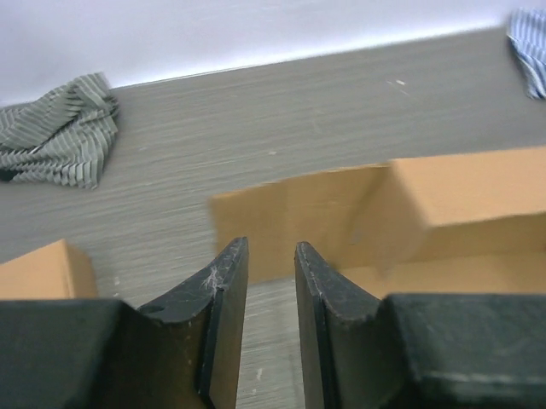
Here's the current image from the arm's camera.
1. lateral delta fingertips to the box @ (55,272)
About 227 millimeters left, I think.
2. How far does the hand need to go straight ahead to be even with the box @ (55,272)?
About 84 millimeters, forward only.
